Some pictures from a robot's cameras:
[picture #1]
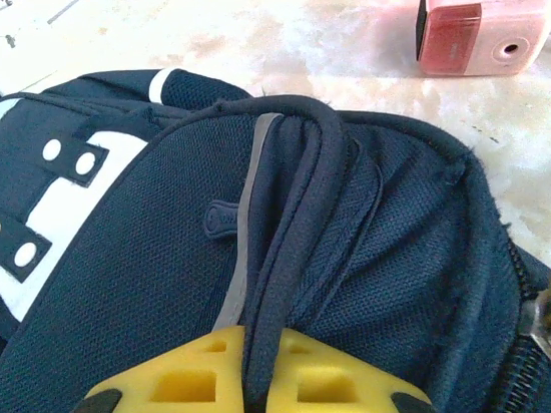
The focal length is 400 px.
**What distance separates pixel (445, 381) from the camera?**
3in from the camera.

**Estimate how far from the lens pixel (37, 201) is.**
Roughly 9in from the viewpoint.

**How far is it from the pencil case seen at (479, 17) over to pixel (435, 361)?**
They're about 10in apart.

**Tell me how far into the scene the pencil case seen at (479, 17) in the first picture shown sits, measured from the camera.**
About 11in from the camera.

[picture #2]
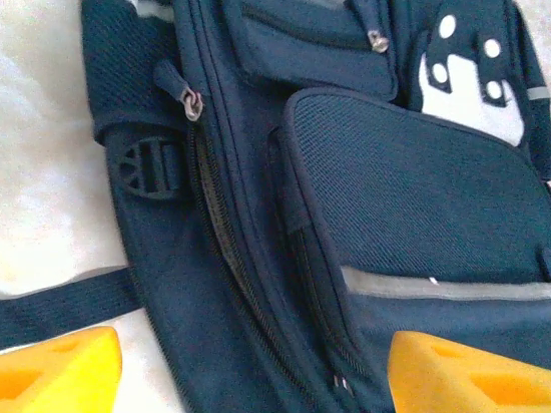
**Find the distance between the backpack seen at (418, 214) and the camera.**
Depth: 8in.

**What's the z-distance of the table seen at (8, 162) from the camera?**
8in or so.

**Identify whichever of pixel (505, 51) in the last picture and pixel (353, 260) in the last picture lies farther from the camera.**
Pixel (505, 51) in the last picture sits farther back.

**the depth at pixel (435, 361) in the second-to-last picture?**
I'd estimate 4in.

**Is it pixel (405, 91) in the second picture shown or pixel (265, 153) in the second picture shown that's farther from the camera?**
Farther: pixel (405, 91) in the second picture shown

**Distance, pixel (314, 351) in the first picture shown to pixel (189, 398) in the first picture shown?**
It comes to 1in.

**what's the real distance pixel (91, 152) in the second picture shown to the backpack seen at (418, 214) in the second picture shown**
7in

